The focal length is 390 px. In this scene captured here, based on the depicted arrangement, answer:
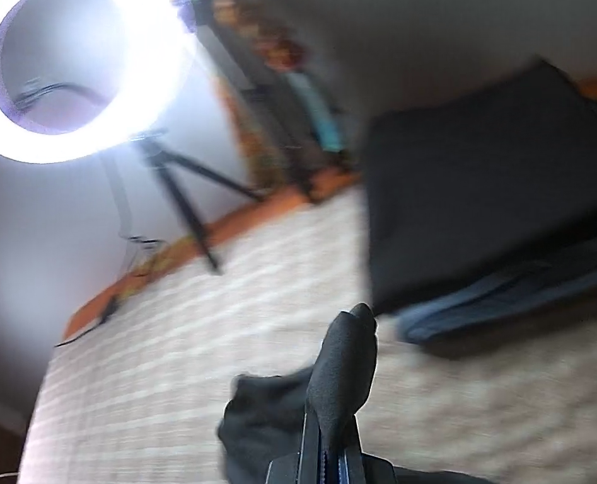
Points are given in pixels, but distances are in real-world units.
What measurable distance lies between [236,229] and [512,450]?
1.459 ft

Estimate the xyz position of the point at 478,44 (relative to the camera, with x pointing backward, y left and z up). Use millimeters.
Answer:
(-394, -208, 253)

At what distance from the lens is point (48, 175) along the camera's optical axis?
1.738ft

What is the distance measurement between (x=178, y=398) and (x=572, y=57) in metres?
0.640

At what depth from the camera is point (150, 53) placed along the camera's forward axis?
371 mm

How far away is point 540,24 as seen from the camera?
1.166ft

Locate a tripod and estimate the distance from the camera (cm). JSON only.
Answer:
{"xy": [176, 194], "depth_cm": 47.0}

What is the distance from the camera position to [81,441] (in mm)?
435

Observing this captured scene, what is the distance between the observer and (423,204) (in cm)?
30.1

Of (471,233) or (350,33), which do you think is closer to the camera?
(471,233)

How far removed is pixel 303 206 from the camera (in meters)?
0.487

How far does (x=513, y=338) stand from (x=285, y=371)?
0.192 m

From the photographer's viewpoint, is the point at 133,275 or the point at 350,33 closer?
the point at 350,33

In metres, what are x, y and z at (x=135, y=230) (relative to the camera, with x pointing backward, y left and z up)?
(-0.614, 0.273, 0.029)

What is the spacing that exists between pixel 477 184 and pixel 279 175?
317 millimetres

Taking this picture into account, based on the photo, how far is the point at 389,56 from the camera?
42.4cm

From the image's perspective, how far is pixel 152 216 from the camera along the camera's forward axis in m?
0.593

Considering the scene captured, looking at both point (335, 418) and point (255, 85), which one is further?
point (255, 85)
